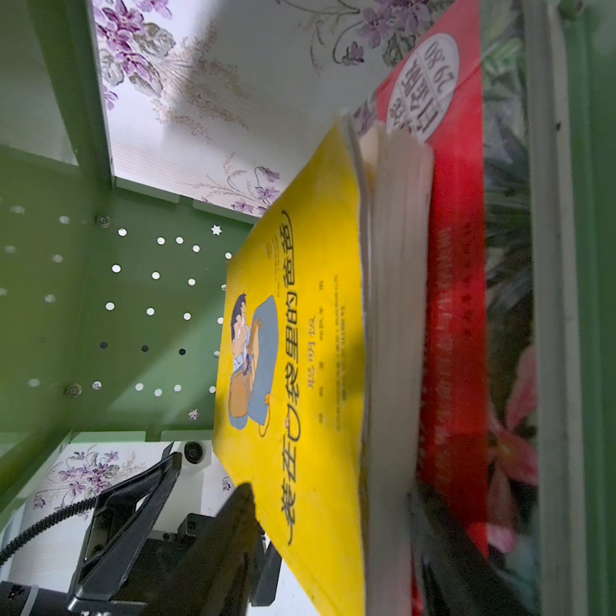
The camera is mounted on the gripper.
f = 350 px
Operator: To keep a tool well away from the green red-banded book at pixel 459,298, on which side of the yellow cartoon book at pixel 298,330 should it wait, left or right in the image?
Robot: left
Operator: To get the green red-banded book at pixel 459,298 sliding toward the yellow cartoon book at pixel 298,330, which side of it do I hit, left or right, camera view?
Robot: right
